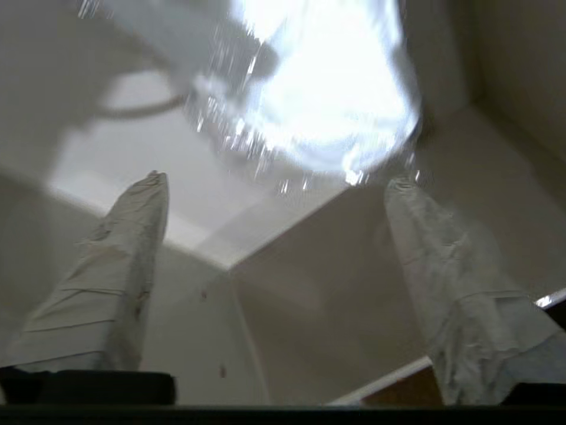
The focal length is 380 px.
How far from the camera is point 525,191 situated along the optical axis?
0.916 ft

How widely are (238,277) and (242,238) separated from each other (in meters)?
0.040

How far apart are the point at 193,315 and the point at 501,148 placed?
26.5 cm

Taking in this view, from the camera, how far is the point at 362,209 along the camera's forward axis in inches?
13.25

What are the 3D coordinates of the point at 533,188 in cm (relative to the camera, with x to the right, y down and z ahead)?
(17.2, -1.6, 27.8)

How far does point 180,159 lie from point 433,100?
0.631ft

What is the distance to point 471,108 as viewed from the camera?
311 mm

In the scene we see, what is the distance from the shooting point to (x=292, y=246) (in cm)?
34.9

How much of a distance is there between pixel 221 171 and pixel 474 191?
0.188 meters

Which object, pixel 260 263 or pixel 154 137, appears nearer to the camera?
pixel 154 137

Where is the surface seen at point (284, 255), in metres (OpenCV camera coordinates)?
(0.000, 0.040, 0.349)

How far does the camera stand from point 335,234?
33.9cm

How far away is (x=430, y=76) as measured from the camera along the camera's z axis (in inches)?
10.87

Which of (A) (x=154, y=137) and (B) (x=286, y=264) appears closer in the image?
(A) (x=154, y=137)

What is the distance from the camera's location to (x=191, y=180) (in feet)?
0.917

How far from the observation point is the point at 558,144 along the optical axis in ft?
0.897
